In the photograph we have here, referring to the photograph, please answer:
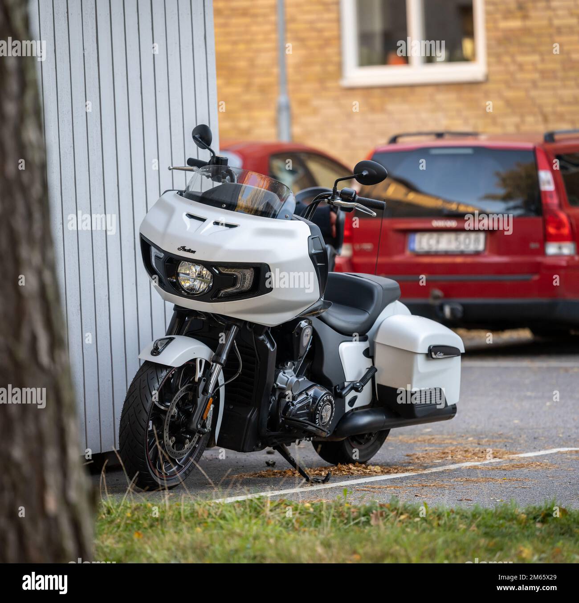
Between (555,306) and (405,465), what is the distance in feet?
23.7

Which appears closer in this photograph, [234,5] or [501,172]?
[501,172]

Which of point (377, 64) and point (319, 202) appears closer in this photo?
point (319, 202)

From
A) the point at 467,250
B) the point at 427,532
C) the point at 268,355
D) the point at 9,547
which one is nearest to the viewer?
the point at 9,547

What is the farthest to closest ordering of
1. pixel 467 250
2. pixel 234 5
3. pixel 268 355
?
pixel 234 5 > pixel 467 250 > pixel 268 355

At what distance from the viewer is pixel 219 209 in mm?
9937

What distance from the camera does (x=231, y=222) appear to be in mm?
9766

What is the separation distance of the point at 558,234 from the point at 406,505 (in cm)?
1019

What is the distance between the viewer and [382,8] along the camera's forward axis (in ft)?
111

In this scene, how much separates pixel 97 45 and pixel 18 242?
19.7 ft

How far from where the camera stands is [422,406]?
11.7 m

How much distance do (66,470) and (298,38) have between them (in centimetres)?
2785

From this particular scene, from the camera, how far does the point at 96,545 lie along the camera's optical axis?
7707mm

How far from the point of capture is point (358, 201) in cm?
1094

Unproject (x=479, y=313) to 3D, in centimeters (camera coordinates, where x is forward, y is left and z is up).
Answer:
(1939, -165, -11)

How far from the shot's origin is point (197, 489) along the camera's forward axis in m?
10.5

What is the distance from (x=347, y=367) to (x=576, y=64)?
21724mm

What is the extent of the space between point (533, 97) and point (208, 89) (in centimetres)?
2033

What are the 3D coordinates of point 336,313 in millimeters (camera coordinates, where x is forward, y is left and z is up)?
(11406, -243, -63)

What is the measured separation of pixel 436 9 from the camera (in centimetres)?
3359

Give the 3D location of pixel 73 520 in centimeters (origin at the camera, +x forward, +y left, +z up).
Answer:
(596, 58, -59)

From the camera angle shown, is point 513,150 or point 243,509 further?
point 513,150
